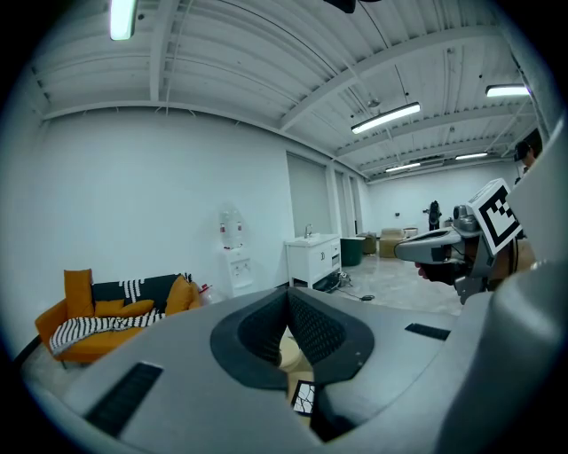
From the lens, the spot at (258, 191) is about one hundred ninety-eight centimetres away.
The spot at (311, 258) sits one hundred ninety-two centimetres from the camera.
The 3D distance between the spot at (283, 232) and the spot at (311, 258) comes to sixty-four centimetres.
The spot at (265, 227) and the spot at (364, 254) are three hundred one centimetres apart.
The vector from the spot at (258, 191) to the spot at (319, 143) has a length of one hundred ninety-nine centimetres.
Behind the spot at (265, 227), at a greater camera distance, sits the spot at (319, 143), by seventy-five centimetres.
